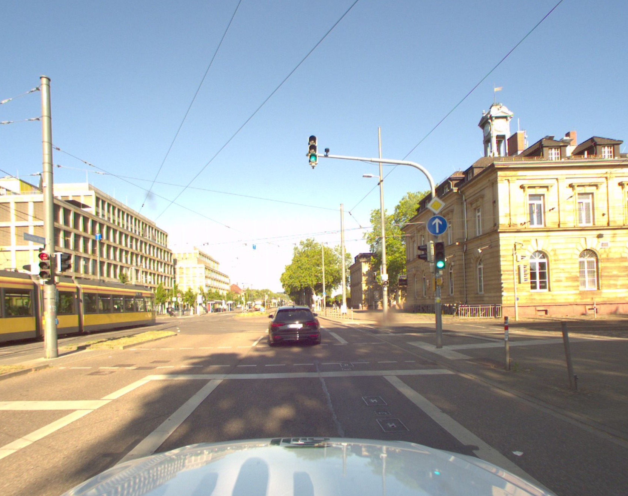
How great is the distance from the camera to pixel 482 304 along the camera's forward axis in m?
24.9

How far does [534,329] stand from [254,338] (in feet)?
39.8

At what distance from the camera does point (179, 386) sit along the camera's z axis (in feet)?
21.1

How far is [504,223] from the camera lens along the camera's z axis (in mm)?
25901

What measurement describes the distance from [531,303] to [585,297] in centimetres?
376

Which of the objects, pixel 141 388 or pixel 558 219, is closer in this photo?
pixel 141 388

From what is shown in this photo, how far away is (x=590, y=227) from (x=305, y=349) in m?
24.2

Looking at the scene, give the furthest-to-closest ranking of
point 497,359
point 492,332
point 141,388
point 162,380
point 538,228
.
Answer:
point 538,228
point 492,332
point 497,359
point 162,380
point 141,388

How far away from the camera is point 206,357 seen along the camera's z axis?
10160 mm

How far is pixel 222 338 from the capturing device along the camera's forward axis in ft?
52.0

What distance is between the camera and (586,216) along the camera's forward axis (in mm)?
26610

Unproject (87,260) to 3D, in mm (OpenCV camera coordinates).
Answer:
(-41778, 2274, 65363)

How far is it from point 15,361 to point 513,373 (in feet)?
41.9

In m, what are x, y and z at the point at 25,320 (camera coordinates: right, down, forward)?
(-13.21, 3.27, 15.71)

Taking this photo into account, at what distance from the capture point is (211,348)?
1237 centimetres

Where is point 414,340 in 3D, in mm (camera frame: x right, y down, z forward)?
(3565, 3320, 13029)

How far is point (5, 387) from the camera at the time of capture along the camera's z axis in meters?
6.45

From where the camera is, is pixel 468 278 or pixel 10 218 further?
pixel 10 218

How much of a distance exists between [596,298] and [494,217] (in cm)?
851

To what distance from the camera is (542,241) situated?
2577 cm

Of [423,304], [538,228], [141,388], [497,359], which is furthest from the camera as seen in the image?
[423,304]

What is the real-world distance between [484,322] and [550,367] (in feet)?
50.6

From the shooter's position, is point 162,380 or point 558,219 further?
point 558,219
